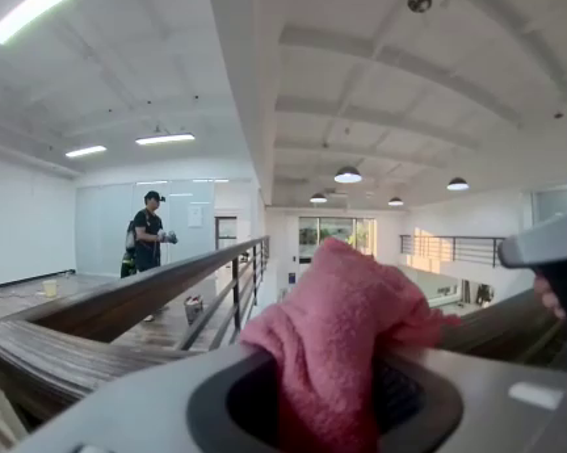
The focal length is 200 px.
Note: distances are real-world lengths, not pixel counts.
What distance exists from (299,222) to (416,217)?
4.834m

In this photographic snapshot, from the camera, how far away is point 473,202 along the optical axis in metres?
4.279

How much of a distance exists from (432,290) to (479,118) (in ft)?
26.502

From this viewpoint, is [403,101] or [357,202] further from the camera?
[357,202]

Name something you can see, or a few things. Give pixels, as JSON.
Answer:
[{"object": "rail", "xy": [66, 342]}, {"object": "cloth", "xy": [337, 331]}]

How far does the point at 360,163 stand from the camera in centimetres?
591.2

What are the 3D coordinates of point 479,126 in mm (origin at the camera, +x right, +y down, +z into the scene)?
(4551, -2511, 3041)

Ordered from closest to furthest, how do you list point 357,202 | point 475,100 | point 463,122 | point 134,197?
1. point 475,100
2. point 463,122
3. point 134,197
4. point 357,202

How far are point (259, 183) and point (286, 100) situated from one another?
172.5 cm

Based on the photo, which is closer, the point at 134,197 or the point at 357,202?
the point at 134,197

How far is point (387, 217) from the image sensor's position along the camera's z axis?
788.7cm

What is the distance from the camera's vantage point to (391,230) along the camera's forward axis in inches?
310.36

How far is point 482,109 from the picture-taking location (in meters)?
2.494

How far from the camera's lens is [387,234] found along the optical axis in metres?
7.875

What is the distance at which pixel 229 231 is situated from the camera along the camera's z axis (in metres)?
7.722

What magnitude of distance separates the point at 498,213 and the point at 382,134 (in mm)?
3874

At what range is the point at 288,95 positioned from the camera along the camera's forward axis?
3.387 m

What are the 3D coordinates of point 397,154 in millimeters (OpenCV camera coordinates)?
(3267, -2183, 5025)
